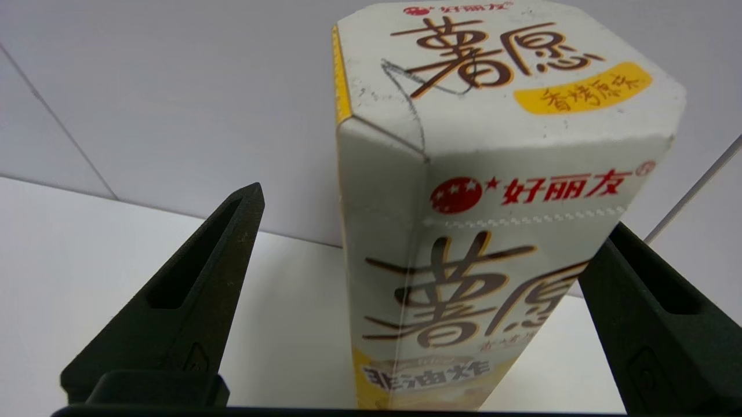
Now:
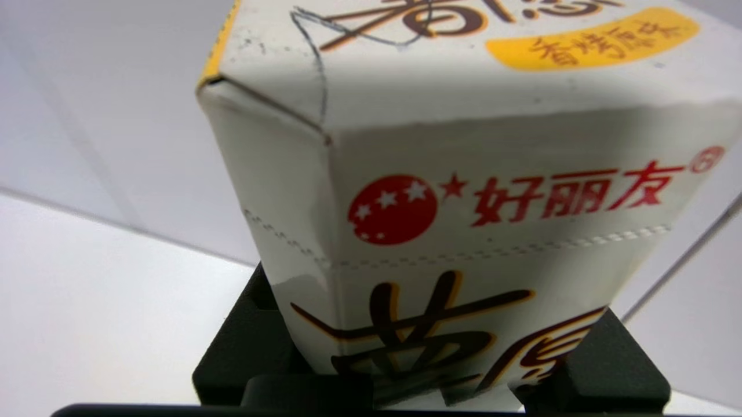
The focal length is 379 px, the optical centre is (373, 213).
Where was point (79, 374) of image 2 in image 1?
[24, 366]
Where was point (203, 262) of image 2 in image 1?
[164, 229]
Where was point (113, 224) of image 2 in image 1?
[51, 197]
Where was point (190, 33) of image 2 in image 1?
out of view
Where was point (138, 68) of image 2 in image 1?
out of view
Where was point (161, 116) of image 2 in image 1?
[84, 42]
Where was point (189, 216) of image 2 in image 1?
[140, 175]
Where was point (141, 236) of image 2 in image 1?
[86, 207]
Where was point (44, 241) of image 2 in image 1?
out of view
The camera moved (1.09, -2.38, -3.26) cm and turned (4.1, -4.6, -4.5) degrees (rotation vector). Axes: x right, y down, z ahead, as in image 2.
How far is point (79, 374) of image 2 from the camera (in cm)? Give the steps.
In image 1: (24, 366)
Lens distortion: small
Corrected for the turn = (24, 366) rotated by (-4.1, 4.6, 4.5) degrees = (57, 361)
Disparity in x = 57 − 79 = -22 px
Pixels from centre = 57 − 373 = -316 px
Depth = (focal length × move right − pixels from centre × move ahead) ÷ disparity = (379 × 1.09 − (-316) × (-3.26)) ÷ (-22) = (413.11 − 1030.16) ÷ (-22) = -617.05 ÷ (-22) = 28.0 cm
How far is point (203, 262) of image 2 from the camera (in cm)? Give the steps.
In image 1: (164, 229)
Lens distortion: small
Corrected for the turn = (164, 229) rotated by (-4.1, 4.6, 4.5) degrees = (200, 240)
Disparity in y = 240 − 262 = -22 px
Pixels from centre = 240 − 213 = 27 px
Depth = (focal length × move down − pixels from centre × move ahead) ÷ disparity = (379 × (-2.38) − 27 × (-3.26)) ÷ (-22) = (-902.02 − (-88.02)) ÷ (-22) = -814 ÷ (-22) = 37.0 cm
